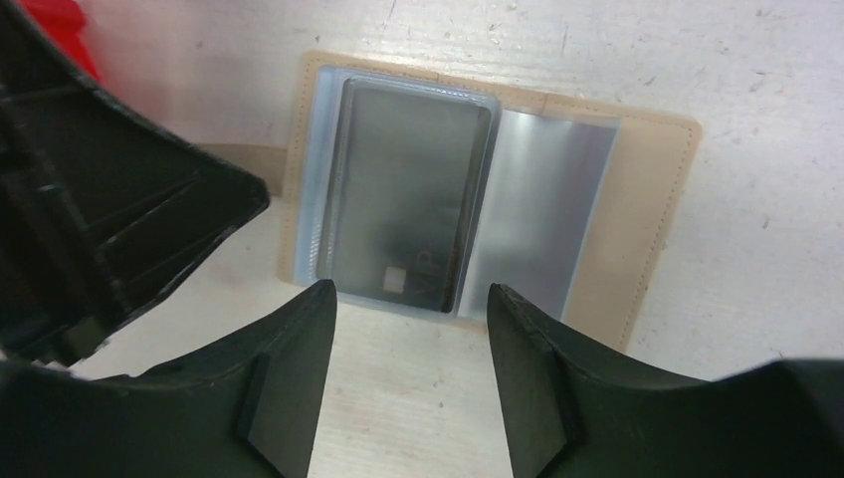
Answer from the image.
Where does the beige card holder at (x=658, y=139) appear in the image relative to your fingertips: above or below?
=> above
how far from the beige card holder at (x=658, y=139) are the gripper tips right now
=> 113 millimeters
